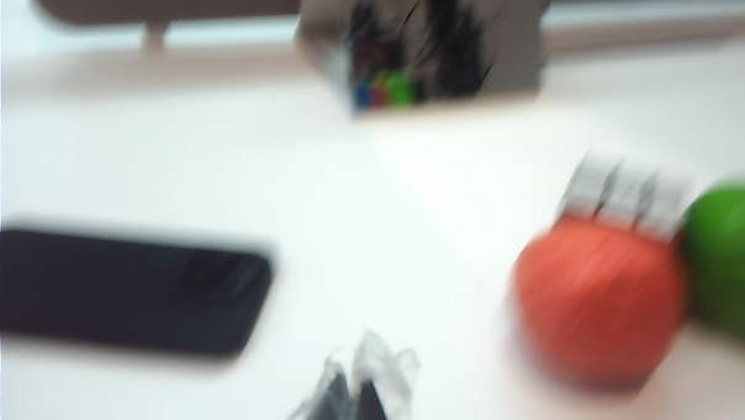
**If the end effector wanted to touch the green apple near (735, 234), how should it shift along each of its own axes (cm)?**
16.1 centimetres to the right, then 7.2 centimetres down, then 15.2 centimetres forward

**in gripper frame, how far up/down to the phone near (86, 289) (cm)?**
10.6 centimetres down

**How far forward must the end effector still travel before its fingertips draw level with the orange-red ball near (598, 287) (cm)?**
About 11.0 centimetres

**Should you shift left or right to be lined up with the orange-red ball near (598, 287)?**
Right

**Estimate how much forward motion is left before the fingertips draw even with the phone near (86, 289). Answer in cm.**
About 15.0 centimetres

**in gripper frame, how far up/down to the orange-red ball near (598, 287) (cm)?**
6.8 centimetres down

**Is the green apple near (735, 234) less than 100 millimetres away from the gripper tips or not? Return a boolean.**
False

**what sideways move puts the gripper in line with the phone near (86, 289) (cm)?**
15.0 centimetres to the left

